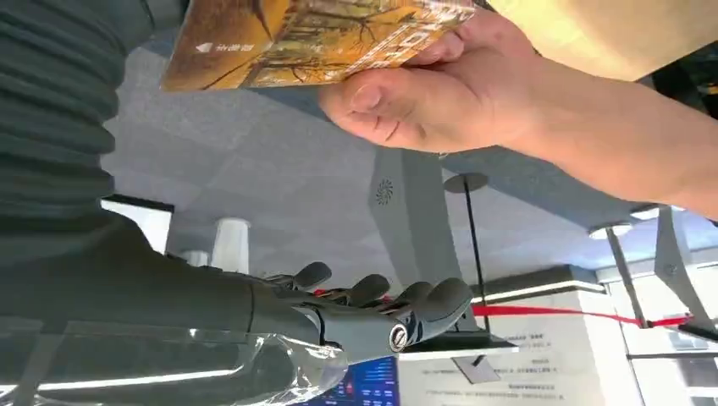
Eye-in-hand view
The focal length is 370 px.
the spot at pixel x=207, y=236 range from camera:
3040 mm
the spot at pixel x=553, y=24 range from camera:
366 mm
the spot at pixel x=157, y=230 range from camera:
2438 mm
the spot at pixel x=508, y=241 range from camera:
3659 mm
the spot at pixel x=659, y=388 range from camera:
4351 mm
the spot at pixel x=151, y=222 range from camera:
2420 mm
